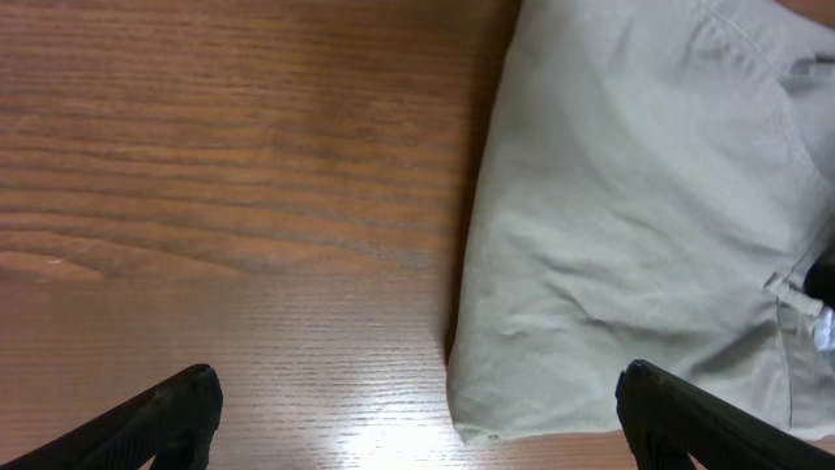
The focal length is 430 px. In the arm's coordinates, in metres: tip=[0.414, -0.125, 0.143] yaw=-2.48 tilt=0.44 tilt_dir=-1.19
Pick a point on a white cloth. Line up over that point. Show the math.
White cloth: pixel (656, 197)
Where the gripper would land: (384, 283)
Error right in the picture ~ 0.170 m
Error up in the picture ~ 0.053 m
Picture right, in the arm's axes = (cos(yaw), sin(yaw)) = (cos(-2.48), sin(-2.48)) = (-0.789, -0.614)
Picture up, in the arm's axes = (-sin(yaw), cos(yaw)) = (0.614, -0.789)
Move = error right * picture right + error up * picture up = 0.170 * (-0.789, -0.614) + 0.053 * (0.614, -0.789) = (-0.102, -0.146) m
New position = tip + move = (0.414, -0.125) + (-0.102, -0.146) = (0.312, -0.271) m
Length of the move = sqrt((-0.102)**2 + (-0.146)**2) = 0.178 m
Lined up before the move (within 0.02 m)? 0.178 >= 0.02, so no
